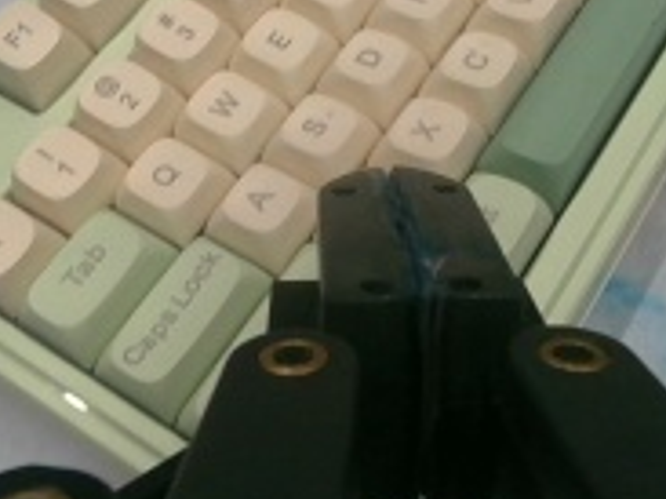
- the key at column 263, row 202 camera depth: 147 millimeters.
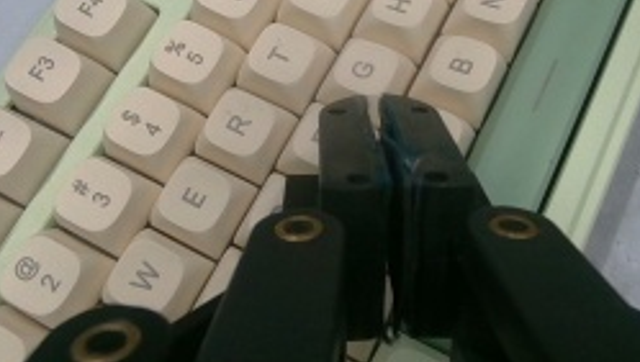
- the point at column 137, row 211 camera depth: 120 millimeters.
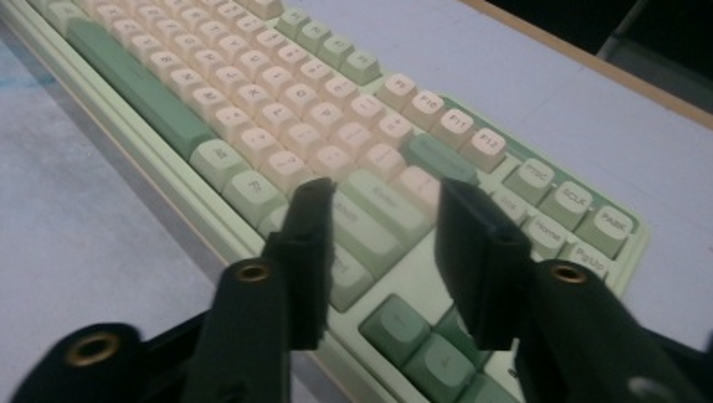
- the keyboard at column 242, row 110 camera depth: 191 millimeters.
